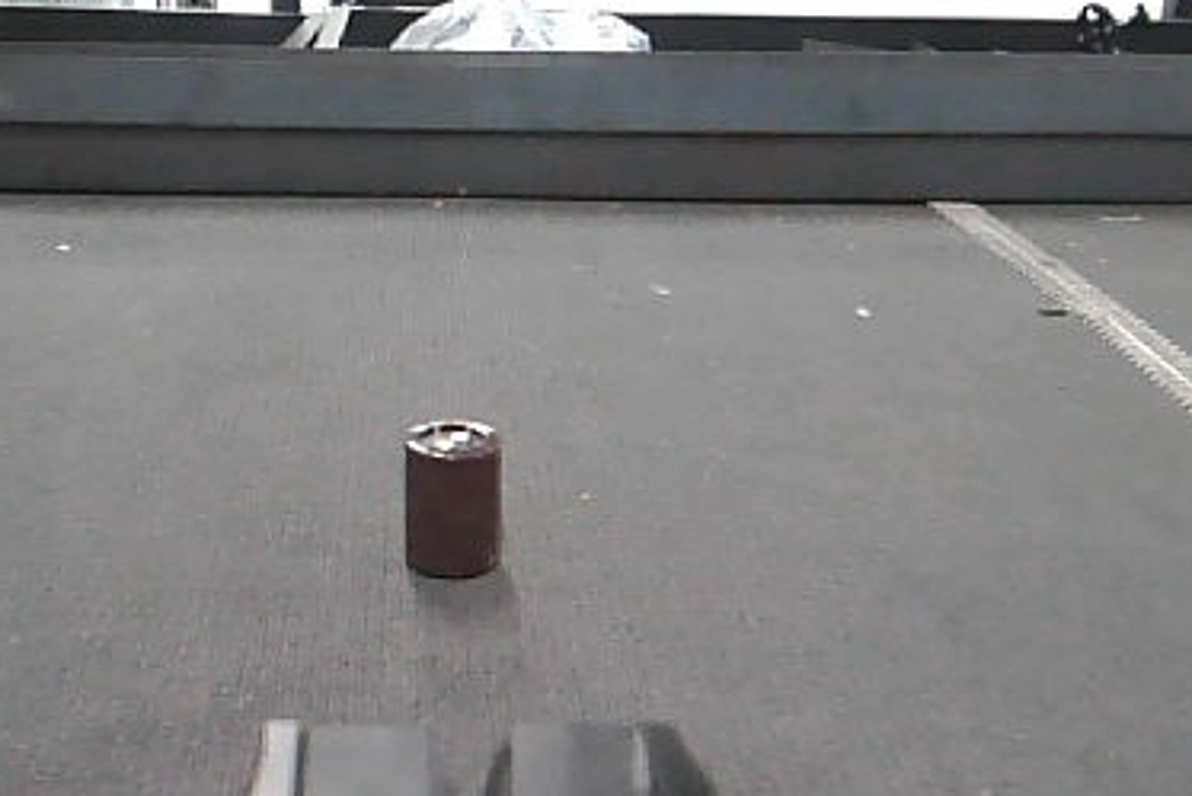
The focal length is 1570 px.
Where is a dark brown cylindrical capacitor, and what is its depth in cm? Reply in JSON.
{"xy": [452, 455], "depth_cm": 47.4}
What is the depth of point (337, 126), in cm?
90.0
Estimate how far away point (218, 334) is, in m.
0.684
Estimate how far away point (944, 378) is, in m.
0.659
